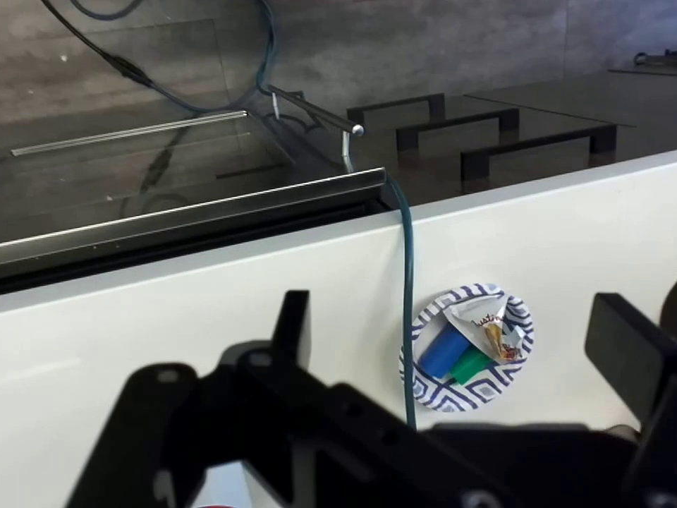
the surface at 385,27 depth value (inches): 48.8
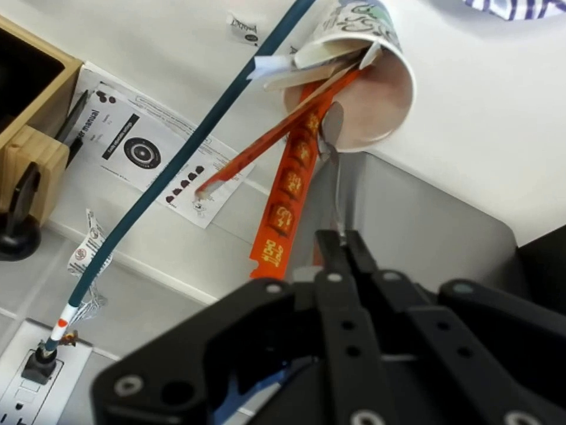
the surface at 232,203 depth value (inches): 20.9
